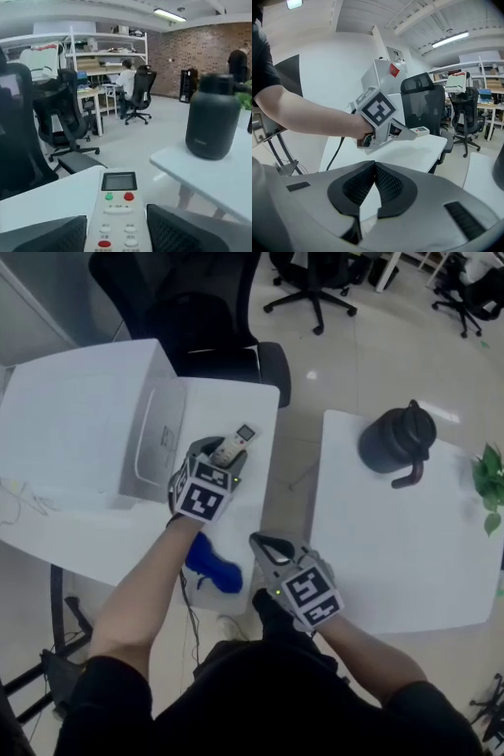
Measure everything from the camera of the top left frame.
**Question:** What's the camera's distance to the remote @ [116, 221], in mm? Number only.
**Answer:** 87

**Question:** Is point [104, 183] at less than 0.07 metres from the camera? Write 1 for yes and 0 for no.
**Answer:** 0

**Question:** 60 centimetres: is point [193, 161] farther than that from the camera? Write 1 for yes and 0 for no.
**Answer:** 0

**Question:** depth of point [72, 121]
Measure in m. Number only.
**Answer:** 1.265

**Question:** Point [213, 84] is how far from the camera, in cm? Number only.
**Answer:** 31.2

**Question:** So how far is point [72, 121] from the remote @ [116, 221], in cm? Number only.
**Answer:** 128.4

